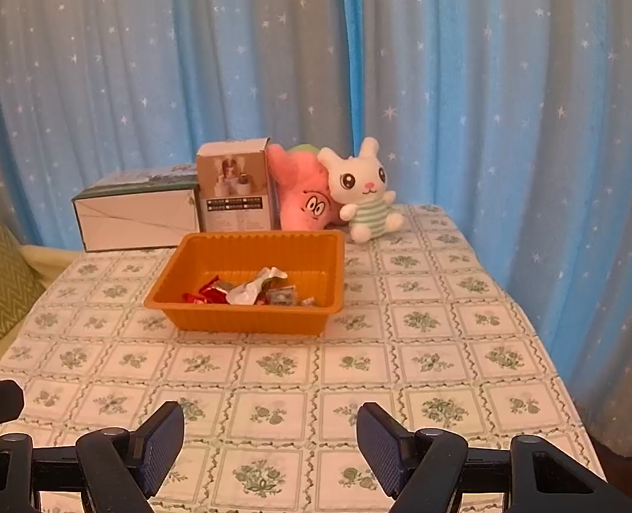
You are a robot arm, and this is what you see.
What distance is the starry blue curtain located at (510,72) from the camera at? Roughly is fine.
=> 0.90 metres
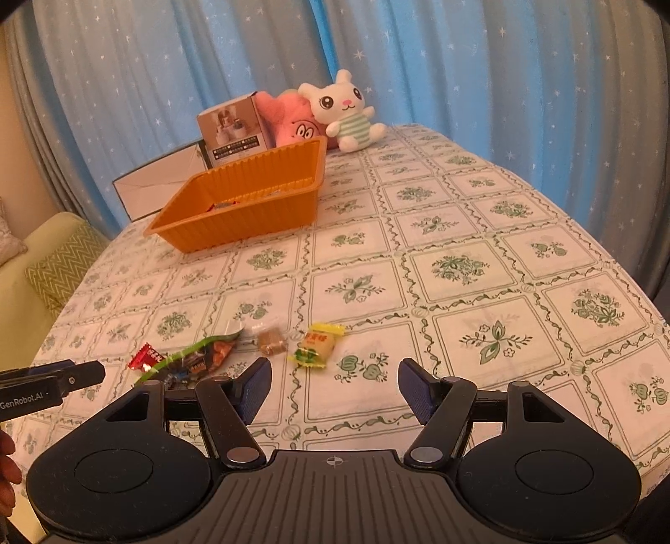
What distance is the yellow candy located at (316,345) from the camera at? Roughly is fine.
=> 0.24 metres
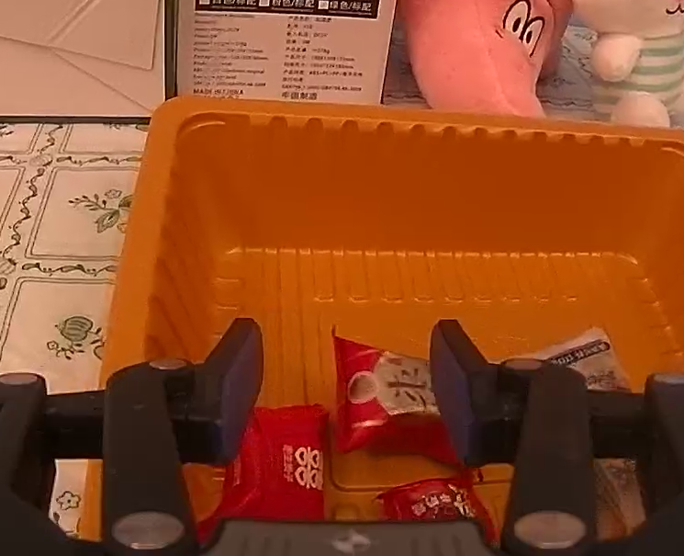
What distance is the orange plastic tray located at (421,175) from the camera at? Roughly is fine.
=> 0.31 metres
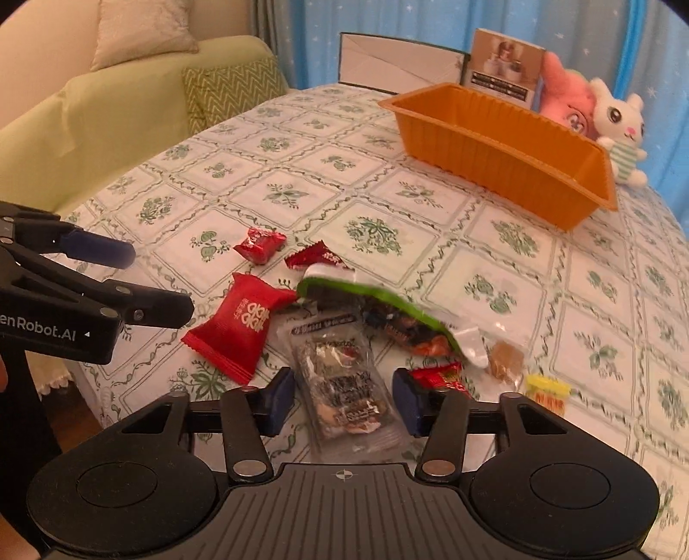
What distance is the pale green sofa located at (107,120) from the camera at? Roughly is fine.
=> 0.80 metres
